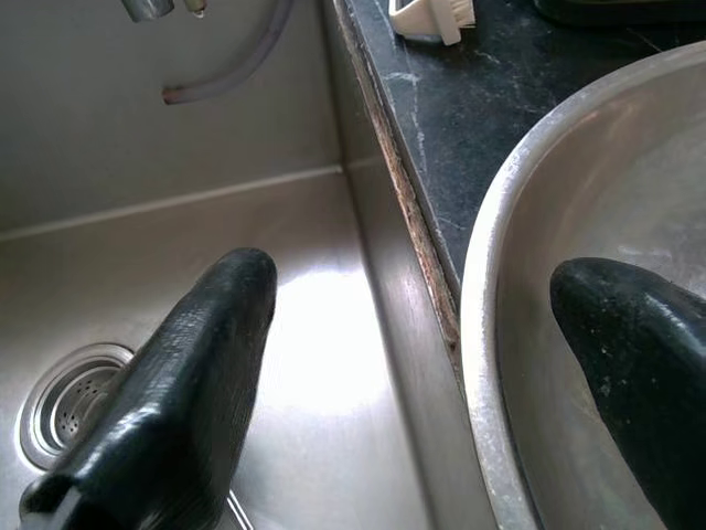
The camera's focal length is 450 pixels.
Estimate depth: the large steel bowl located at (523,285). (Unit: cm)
10.6

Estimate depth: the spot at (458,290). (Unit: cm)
11.6

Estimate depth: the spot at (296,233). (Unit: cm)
43.4

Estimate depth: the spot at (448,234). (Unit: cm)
12.8

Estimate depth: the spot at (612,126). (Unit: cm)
12.6

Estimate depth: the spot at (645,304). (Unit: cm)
7.1

